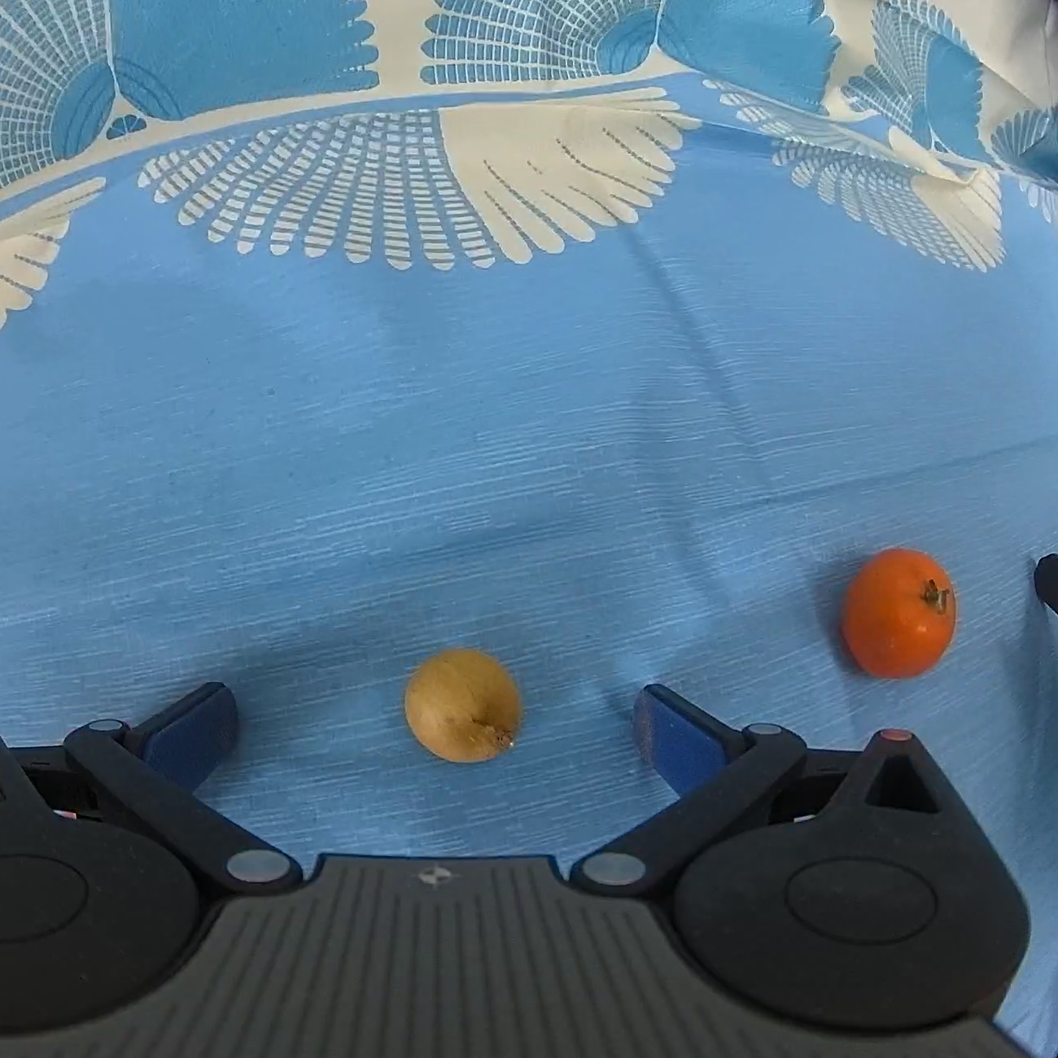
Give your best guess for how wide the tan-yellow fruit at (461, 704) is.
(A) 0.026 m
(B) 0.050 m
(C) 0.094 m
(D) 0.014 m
A
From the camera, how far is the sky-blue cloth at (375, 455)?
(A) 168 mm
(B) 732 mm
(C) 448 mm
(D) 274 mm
A
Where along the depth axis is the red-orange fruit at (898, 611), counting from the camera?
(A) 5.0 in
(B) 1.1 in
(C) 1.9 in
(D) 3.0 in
A
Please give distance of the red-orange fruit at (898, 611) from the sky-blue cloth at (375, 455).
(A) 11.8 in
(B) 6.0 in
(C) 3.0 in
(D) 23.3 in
B
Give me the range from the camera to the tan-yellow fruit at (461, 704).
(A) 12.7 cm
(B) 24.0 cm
A
